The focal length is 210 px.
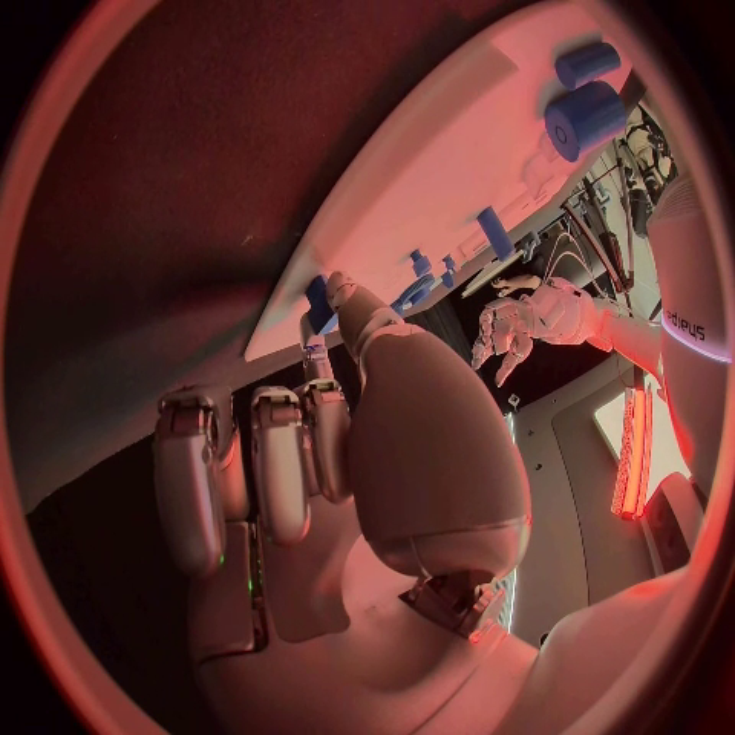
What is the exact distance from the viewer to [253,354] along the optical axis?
168 millimetres

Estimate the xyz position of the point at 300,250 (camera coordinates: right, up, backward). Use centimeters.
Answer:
(-3.1, 4.7, -9.6)

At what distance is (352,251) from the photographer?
0.104 m

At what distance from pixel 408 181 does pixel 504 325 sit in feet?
1.312

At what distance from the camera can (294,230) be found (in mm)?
89

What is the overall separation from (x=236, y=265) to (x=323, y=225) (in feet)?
0.145

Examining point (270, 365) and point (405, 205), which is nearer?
point (405, 205)

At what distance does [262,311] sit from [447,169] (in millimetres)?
129

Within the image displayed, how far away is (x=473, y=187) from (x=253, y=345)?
0.179 m

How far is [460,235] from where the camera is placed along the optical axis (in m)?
0.165

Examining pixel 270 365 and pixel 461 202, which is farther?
pixel 270 365

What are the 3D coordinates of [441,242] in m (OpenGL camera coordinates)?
(0.071, 0.088, -0.163)

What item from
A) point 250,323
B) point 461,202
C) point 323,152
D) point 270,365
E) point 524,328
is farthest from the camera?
point 524,328

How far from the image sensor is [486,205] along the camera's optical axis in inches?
5.01

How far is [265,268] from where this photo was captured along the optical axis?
0.323 ft

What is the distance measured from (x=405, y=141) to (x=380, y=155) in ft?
0.035

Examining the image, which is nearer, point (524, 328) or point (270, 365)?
point (270, 365)

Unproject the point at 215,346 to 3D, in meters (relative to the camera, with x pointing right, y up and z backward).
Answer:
(-0.106, 0.011, -0.125)

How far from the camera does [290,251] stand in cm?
10.0

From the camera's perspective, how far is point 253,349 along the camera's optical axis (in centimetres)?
15.9

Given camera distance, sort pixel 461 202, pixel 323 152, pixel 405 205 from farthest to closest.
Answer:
pixel 461 202 → pixel 405 205 → pixel 323 152

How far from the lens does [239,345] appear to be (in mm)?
149

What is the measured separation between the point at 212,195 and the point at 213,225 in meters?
0.012
